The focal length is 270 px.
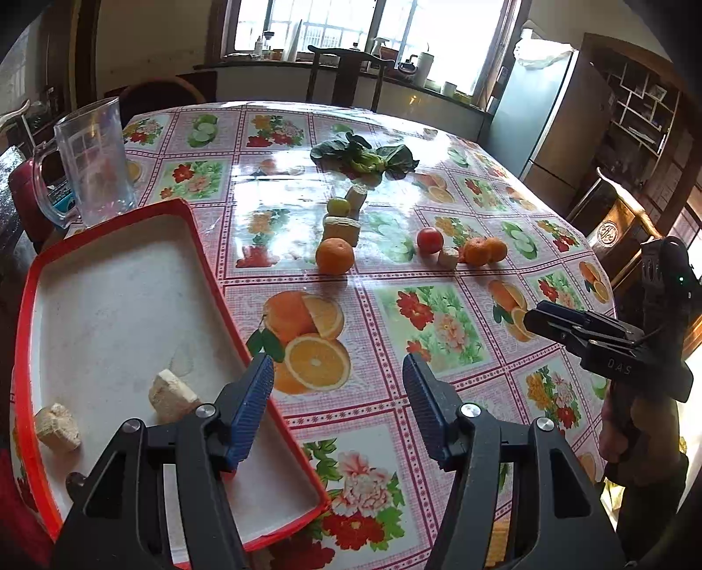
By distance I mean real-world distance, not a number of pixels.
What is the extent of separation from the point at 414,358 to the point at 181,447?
94 mm

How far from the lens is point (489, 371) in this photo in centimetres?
21.2

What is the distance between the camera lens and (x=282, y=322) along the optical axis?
20.8 cm

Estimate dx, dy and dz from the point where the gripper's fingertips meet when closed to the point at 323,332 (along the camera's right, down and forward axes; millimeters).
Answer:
(-11, 0, 79)

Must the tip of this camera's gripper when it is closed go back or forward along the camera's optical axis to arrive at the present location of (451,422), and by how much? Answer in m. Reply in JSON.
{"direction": "back", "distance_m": 0.060}

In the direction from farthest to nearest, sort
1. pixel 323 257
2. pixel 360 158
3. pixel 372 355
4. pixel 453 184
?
1. pixel 453 184
2. pixel 360 158
3. pixel 323 257
4. pixel 372 355

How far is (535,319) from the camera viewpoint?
0.551 ft

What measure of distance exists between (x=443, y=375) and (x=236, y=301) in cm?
18.2

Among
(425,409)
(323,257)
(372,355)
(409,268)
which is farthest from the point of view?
(409,268)

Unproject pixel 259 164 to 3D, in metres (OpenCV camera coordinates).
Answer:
(-0.112, -0.177, 0.350)

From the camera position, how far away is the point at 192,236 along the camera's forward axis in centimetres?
22.7

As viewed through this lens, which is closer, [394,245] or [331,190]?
[394,245]

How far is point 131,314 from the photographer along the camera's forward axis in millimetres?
177

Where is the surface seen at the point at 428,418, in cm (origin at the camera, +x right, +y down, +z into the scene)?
(3.1, 4.4, 8.0)

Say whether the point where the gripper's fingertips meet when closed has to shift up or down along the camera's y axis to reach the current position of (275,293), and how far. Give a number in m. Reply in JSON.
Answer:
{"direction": "up", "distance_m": 0.030}

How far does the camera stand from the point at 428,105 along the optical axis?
1367mm

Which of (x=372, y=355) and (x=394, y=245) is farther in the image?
(x=394, y=245)

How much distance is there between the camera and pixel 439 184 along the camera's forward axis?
1.371 feet

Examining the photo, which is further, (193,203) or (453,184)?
(453,184)

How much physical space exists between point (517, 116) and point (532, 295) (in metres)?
1.62

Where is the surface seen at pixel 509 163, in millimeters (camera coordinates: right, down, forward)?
(1053, -762, 1278)

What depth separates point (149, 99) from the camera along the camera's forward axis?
100.8 cm

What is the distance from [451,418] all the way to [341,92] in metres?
1.55

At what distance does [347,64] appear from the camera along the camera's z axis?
3.497ft

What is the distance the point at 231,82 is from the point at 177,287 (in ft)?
5.10

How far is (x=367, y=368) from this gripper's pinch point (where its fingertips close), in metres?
0.07

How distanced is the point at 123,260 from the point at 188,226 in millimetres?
79
